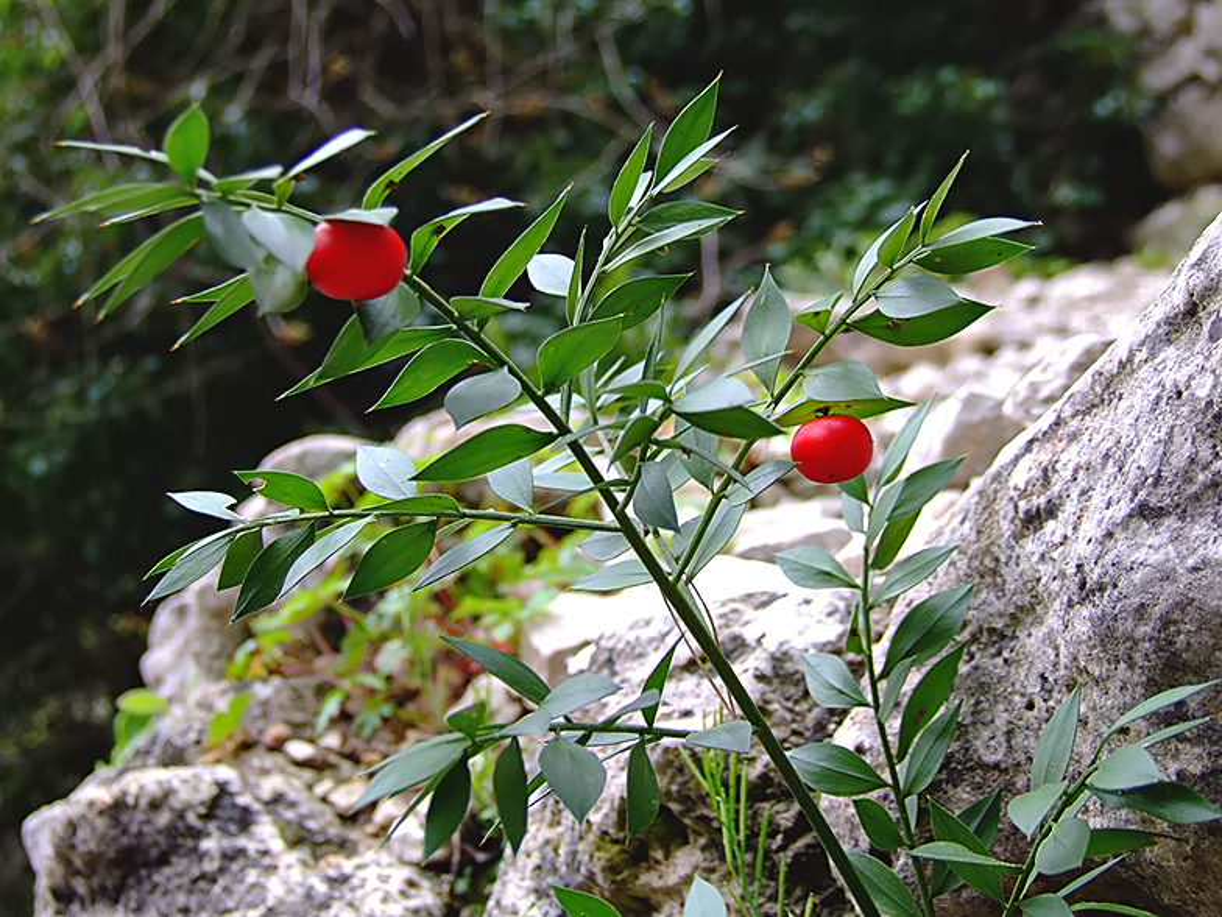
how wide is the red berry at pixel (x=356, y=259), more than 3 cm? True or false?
False.
